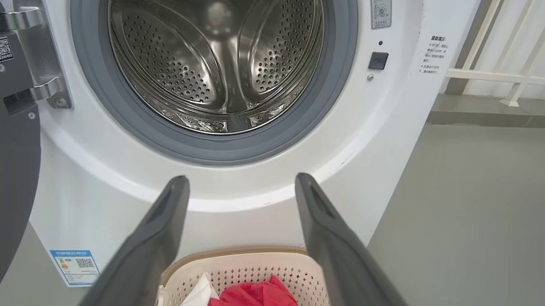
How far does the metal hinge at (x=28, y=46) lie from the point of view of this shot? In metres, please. Depth: 0.274 m.
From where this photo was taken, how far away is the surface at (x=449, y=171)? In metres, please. About 1.191 m.
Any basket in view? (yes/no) Yes.
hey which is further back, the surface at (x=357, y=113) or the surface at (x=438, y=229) It would be the surface at (x=438, y=229).
